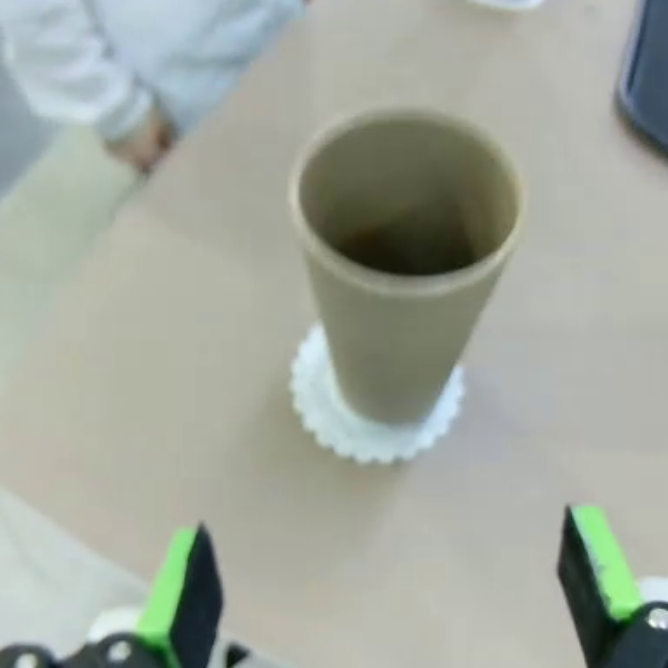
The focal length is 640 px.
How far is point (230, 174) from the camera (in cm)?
43.8
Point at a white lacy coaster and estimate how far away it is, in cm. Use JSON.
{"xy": [355, 437], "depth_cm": 34.9}
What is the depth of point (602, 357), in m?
0.37
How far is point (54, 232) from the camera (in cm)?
155.3
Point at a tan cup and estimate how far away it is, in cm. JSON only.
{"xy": [406, 197], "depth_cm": 28.4}
